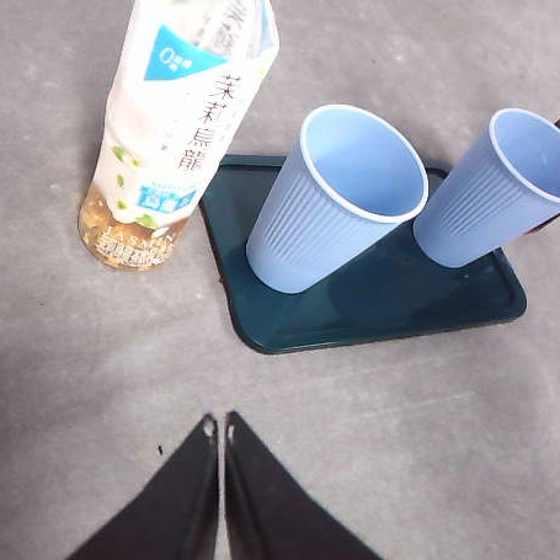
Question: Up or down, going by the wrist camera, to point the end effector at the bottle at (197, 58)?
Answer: Up.

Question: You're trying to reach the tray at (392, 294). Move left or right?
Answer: Right.

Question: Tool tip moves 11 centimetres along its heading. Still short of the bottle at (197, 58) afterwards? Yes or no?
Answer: Yes.

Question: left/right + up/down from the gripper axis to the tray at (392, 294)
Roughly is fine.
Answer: 13 centimetres to the right and 8 centimetres down.

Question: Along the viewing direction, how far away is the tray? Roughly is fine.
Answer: Approx. 42 centimetres.

